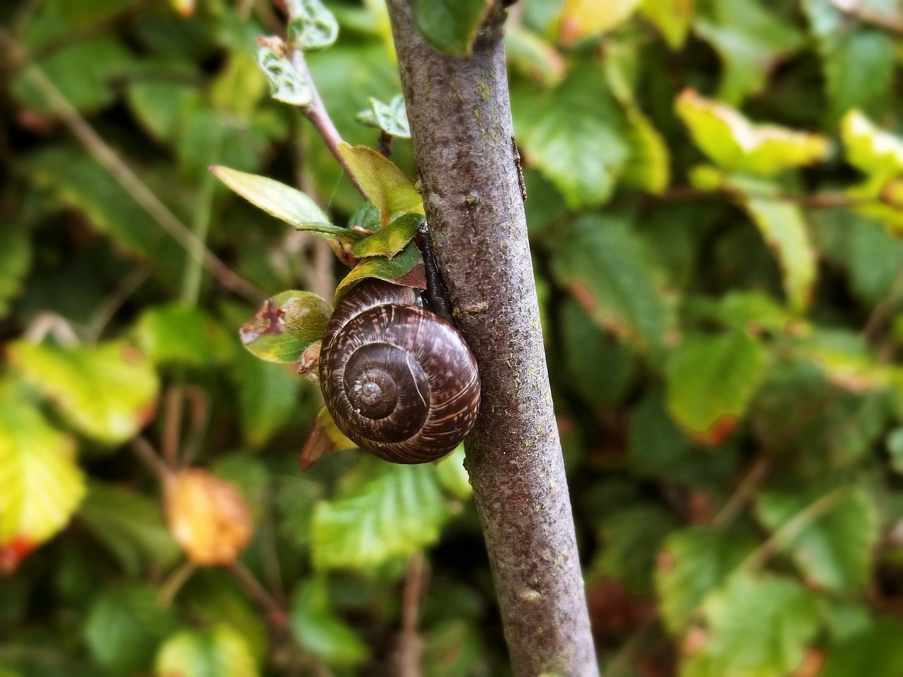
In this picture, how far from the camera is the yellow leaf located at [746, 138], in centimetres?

19.0 centimetres

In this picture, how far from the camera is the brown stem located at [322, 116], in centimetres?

11.2 centimetres

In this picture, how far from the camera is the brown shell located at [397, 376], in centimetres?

11.5 centimetres

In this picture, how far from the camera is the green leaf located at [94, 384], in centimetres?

19.2 centimetres

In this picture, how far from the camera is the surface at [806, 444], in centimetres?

22.8 centimetres

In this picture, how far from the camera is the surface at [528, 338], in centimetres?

10.5 centimetres

